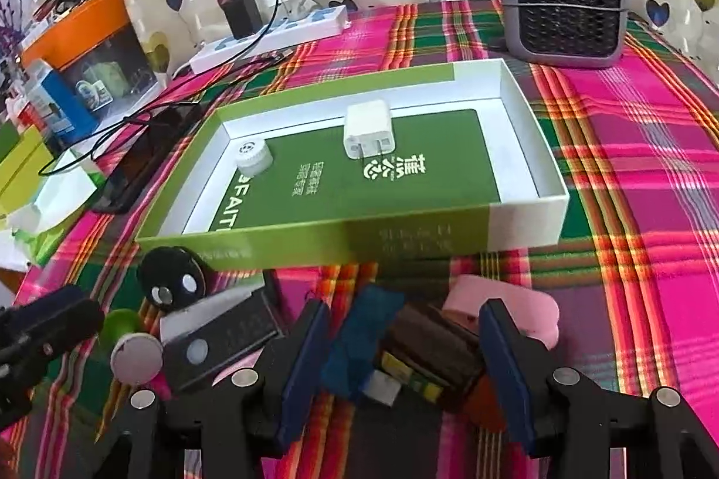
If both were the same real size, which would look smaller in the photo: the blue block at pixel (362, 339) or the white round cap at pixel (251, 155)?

the white round cap

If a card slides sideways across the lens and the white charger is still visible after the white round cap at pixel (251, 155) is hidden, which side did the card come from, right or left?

left

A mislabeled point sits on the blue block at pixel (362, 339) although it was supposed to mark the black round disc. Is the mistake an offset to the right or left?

right

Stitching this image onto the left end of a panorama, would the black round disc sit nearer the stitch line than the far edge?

no

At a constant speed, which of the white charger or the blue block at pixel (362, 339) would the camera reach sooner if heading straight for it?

the blue block

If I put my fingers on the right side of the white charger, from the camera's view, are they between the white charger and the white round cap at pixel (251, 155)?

no

